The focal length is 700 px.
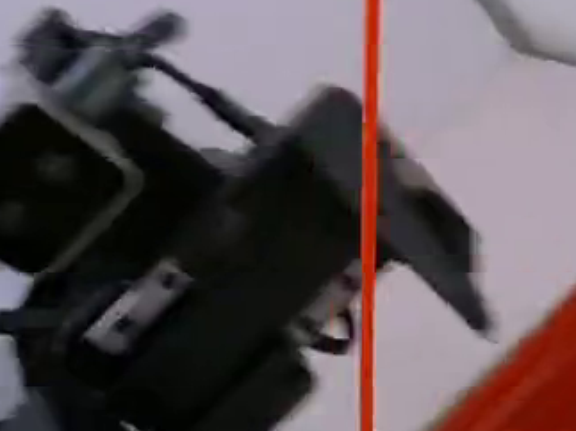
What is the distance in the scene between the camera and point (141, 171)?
0.204m

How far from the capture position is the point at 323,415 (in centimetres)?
68.3

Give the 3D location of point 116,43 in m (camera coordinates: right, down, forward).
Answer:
(-0.046, -0.047, 0.197)

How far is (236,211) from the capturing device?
211mm

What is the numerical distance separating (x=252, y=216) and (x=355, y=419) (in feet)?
1.573

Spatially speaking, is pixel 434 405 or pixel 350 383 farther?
pixel 350 383

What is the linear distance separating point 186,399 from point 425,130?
2.446 feet

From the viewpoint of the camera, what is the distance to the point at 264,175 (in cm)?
20.9

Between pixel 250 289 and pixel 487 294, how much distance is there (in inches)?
18.02

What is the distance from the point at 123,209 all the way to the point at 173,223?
25 mm

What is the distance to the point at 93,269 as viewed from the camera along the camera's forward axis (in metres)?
0.220

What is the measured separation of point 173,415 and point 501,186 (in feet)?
1.899

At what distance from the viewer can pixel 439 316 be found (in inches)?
25.97

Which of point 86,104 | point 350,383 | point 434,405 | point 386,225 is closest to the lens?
point 386,225

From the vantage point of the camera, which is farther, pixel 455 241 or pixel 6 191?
pixel 455 241

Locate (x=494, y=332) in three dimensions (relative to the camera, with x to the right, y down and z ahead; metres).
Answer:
(0.179, 0.101, 0.591)

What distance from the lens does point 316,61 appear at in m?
0.868

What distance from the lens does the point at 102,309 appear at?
0.739 ft

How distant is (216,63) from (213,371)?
0.659 metres

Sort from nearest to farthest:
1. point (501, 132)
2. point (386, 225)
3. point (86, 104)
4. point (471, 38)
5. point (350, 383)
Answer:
point (386, 225)
point (86, 104)
point (350, 383)
point (501, 132)
point (471, 38)

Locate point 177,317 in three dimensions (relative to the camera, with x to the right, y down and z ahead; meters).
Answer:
(-0.034, 0.032, 0.223)

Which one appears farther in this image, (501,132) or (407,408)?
(501,132)

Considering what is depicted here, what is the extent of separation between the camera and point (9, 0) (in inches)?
30.81
